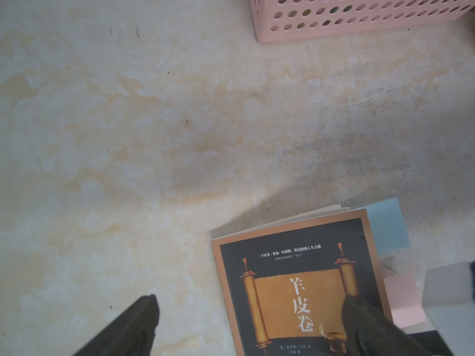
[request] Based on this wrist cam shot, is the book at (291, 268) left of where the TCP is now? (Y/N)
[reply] N
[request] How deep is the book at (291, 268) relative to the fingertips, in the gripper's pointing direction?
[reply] Roughly 6.4 centimetres.
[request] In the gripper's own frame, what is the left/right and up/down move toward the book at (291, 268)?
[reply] Right by 4.4 centimetres, down by 5.3 centimetres.
